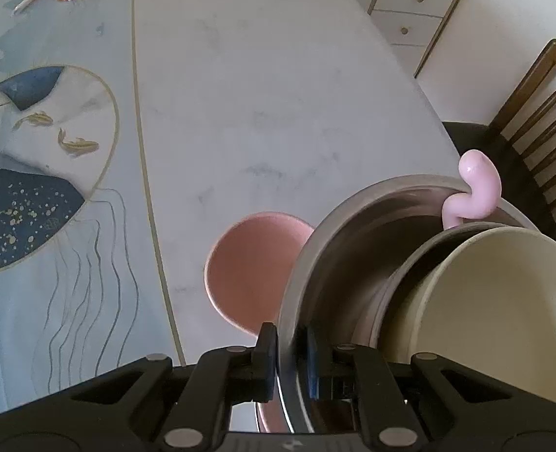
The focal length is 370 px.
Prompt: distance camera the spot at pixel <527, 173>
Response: 31.1 inches

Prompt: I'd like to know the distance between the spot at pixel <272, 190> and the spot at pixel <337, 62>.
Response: 7.4 inches

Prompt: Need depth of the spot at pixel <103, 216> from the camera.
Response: 10.4 inches

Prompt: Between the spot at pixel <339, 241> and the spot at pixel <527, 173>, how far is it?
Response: 35.5 inches

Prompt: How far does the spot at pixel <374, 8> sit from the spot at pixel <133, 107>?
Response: 34.9 inches

